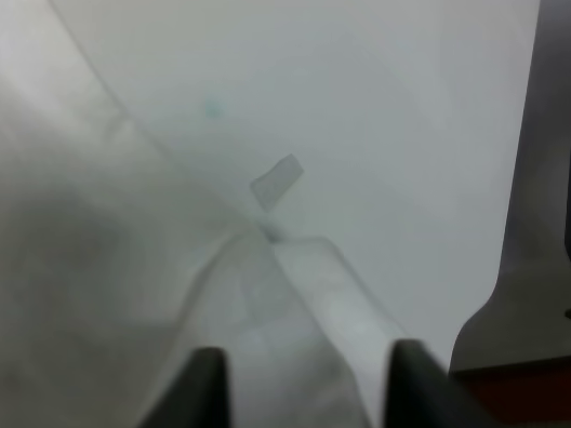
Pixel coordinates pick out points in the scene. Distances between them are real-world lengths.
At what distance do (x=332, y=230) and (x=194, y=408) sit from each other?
177 millimetres

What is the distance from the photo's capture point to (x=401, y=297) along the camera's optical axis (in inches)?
11.38

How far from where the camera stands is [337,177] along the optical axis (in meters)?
0.28

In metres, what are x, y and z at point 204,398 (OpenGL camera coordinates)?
(-0.012, -0.028, -0.099)

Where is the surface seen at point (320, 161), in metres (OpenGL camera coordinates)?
(0.015, 0.022, -0.274)

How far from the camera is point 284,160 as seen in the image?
0.849ft

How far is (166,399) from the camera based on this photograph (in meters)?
0.10

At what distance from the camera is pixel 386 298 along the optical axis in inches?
11.07

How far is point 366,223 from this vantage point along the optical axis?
28.5cm

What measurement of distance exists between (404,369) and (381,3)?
266 millimetres

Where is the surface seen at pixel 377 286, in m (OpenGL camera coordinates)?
(0.040, -0.031, -0.280)

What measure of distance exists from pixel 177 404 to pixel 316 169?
0.18 m

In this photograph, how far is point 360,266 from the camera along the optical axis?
27.5cm

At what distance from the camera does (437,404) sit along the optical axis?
0.10m

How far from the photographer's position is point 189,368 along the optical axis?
11.0 centimetres
